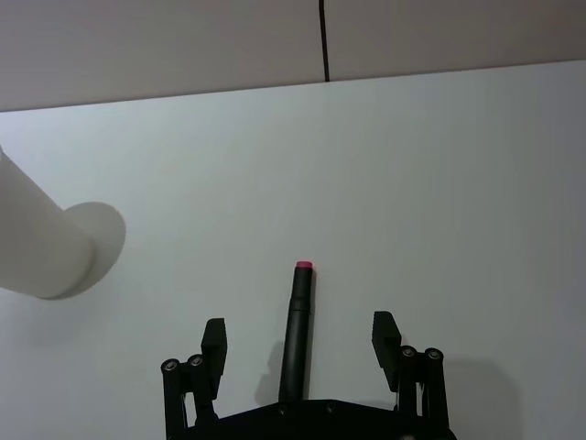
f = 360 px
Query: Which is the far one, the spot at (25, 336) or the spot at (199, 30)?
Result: The spot at (199, 30).
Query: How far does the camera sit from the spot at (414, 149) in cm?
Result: 31.5 centimetres.
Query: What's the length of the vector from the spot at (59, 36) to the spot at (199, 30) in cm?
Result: 13.5 centimetres.
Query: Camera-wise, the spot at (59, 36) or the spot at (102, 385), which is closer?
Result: The spot at (102, 385).
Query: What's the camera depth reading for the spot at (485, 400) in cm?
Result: 22.4 centimetres.
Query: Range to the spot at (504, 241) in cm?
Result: 26.7 centimetres.
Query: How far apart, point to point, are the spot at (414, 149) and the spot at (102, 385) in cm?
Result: 30.7 centimetres.
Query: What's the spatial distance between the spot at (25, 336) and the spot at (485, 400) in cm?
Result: 33.6 centimetres.
